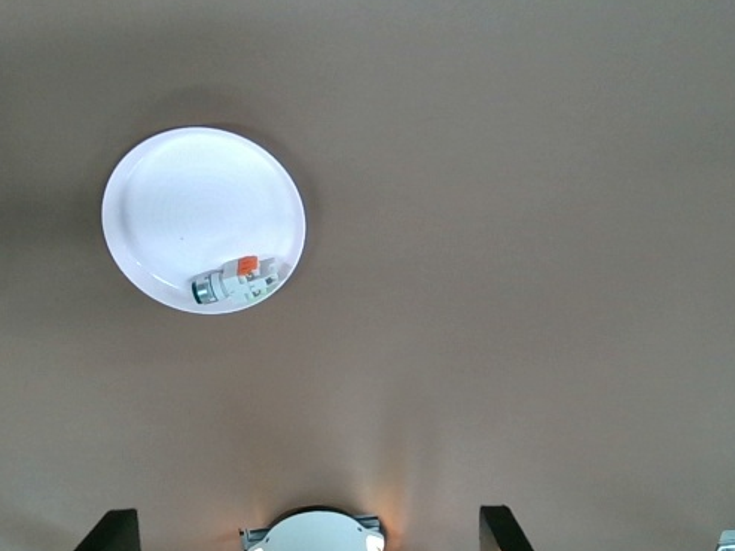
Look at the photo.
| pixel <563, 209> camera distance (inches) | 23.2 |
| pixel <441, 45> z distance from camera (inches) | 19.9 |
| nearest pick (pixel <521, 12>, pixel <250, 329>) | pixel <521, 12> |
| viewer distance to pixel <509, 87> (inches) | 20.8 |
| farther target (pixel <554, 419>, pixel <43, 63>) | pixel <554, 419> |
